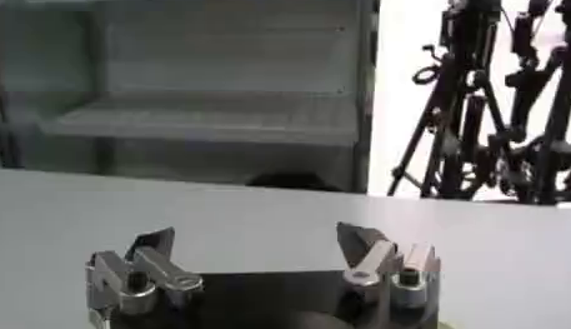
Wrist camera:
Say how far the spot at 550,283 is from the spot at 26,154. Measure in metres. Answer: 1.231
Need the farther of the spot at 550,283 and the spot at 26,136 from the camera. Answer: spot at 26,136
What depth would a depth sensor at the camera report for the spot at 153,59 (metres)? Answer: 1.395
